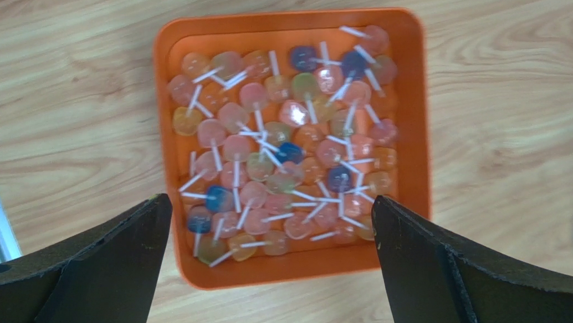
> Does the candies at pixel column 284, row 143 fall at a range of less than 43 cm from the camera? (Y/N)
Y.
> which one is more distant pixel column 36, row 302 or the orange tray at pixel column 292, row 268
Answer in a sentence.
Of the two, pixel column 36, row 302 and the orange tray at pixel column 292, row 268, the farther is the orange tray at pixel column 292, row 268.
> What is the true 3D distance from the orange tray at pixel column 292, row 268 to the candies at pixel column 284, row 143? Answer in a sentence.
Taking depth into account, the orange tray at pixel column 292, row 268 and the candies at pixel column 284, row 143 are 10.0 cm apart.
